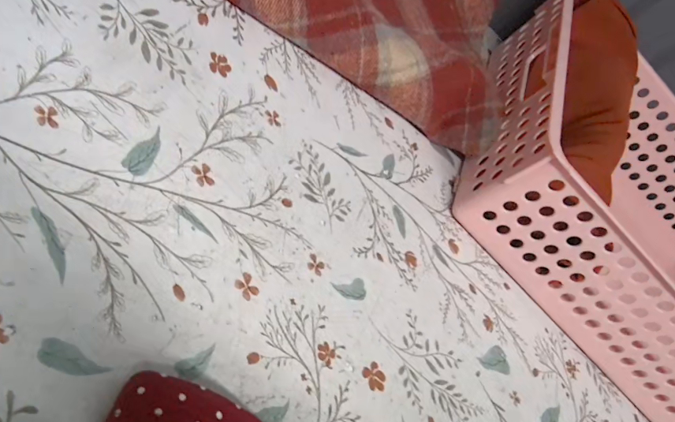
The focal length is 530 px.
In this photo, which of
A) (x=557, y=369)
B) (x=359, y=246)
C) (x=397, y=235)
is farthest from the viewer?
(x=557, y=369)

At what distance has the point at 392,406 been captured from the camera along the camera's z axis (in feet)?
1.035

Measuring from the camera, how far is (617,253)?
41.6 cm

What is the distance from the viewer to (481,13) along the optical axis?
0.582 metres

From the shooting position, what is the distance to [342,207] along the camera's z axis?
1.172 feet

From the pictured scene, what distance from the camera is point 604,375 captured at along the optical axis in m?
0.495

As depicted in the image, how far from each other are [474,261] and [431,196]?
5.4 cm

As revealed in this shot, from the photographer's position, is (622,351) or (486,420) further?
(622,351)

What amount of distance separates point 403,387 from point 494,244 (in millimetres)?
152

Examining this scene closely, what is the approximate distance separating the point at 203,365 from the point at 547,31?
1.380ft

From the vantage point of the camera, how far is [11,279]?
0.190m

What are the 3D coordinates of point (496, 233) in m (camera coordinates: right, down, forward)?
(0.106, 0.018, 0.435)

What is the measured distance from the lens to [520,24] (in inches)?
25.13

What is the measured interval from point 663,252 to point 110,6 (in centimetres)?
61.6

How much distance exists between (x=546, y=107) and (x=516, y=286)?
0.123 m

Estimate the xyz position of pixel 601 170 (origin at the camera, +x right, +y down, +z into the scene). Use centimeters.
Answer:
(17.5, -2.2, 45.3)

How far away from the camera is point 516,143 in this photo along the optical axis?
1.413 feet

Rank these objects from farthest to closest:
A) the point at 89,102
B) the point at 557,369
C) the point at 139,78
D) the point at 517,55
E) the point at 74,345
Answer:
1. the point at 517,55
2. the point at 557,369
3. the point at 139,78
4. the point at 89,102
5. the point at 74,345

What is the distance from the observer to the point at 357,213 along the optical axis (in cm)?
36.5

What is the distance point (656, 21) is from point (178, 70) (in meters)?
0.489

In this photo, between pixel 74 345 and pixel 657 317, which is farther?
pixel 657 317

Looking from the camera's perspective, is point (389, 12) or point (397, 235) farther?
point (389, 12)

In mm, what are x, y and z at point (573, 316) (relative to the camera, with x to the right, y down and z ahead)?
(167, 78, 462)
